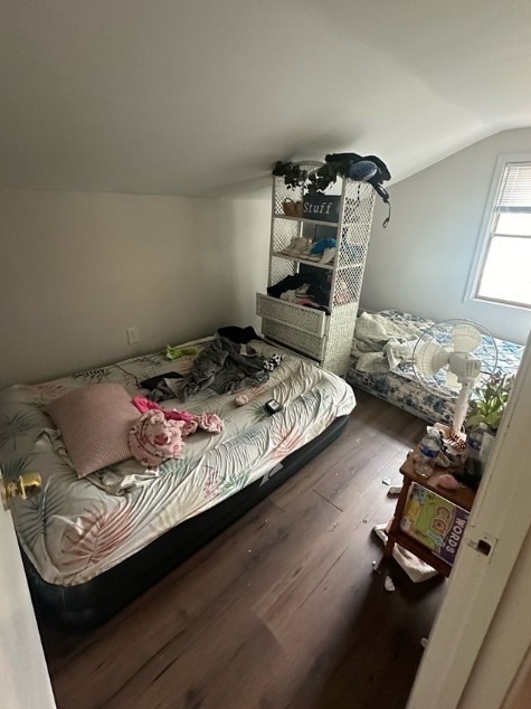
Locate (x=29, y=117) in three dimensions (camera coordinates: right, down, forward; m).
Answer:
(-0.92, -0.92, 1.22)

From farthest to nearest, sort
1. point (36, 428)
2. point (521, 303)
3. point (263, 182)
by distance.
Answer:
point (521, 303)
point (263, 182)
point (36, 428)

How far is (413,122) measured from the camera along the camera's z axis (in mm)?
2230

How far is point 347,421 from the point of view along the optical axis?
2.36 m

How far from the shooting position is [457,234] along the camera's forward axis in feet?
11.3

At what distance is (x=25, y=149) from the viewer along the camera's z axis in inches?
55.9

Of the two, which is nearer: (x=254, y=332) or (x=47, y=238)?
(x=47, y=238)

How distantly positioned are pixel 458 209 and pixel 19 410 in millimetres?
3967

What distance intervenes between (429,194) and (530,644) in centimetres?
373

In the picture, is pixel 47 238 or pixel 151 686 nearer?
pixel 151 686

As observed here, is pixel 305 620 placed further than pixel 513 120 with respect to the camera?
No

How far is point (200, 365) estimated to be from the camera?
2.27 metres

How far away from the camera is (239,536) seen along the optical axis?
1749mm

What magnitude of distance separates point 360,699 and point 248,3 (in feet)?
7.48

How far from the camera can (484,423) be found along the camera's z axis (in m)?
1.30

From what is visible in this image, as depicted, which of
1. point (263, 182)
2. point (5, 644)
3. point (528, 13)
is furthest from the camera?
point (263, 182)

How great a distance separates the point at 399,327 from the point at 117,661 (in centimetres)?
316

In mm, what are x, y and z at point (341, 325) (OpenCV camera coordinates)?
(579, -239, 2674)

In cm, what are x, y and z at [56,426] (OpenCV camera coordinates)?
(-103, 34, 168)

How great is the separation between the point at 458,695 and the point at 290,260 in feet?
8.07

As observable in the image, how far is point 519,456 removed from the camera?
0.61 metres

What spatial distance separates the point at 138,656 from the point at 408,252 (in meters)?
3.87

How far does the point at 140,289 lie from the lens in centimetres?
248
